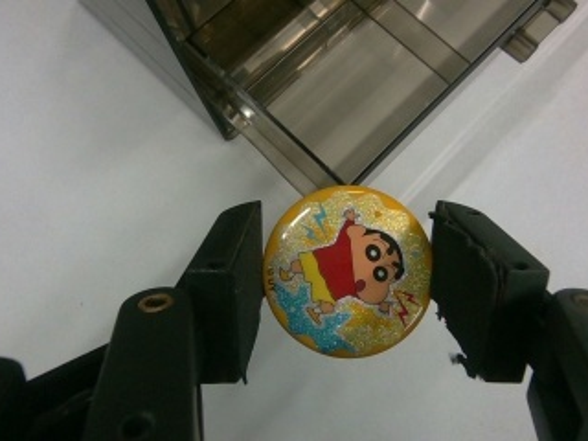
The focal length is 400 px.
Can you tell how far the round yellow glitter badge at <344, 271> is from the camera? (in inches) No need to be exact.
3 in
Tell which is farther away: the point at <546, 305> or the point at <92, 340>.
the point at <92, 340>
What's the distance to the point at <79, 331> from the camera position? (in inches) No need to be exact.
7 in
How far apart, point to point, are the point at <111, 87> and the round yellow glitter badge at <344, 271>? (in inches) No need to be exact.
8 in
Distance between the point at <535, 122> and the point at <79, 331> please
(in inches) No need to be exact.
10 in
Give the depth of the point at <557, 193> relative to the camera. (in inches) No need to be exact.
7 in
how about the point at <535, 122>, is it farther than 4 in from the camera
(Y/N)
Y
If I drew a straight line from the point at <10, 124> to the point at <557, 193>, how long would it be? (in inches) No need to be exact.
11 in
